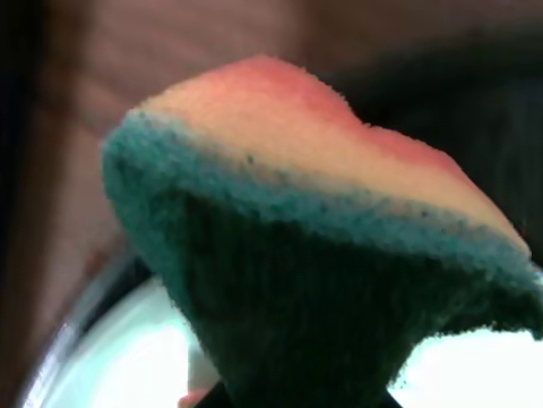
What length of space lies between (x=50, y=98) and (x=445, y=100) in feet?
0.404

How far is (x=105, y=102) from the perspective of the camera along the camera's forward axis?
0.118 meters

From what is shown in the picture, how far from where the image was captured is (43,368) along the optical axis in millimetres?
118

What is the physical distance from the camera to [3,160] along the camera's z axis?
0.117 m

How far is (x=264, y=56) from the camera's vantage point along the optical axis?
11.8 cm

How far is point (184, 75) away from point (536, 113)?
11.4cm

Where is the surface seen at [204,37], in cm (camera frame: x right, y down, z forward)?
(-2.1, -5.3, 11.8)

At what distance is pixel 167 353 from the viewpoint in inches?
4.54

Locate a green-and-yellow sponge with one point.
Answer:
(308, 228)

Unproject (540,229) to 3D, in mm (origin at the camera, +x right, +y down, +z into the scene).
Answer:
(89, 8, 115)

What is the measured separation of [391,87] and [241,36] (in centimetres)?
5.1

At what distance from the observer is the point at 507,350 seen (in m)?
0.108

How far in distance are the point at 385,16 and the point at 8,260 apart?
0.463 ft

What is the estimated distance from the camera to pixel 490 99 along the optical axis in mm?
112

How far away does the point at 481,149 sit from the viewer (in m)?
0.114
